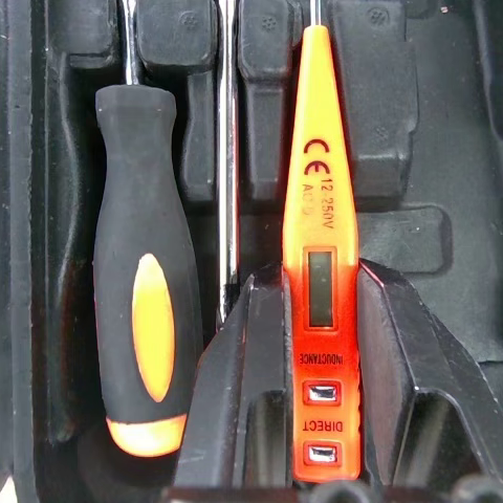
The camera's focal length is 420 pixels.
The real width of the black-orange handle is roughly 0.8 inches.
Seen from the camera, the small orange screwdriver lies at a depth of 3.6 inches.
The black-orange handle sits 3.4 inches from the camera.
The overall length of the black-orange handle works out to 3.2 inches.
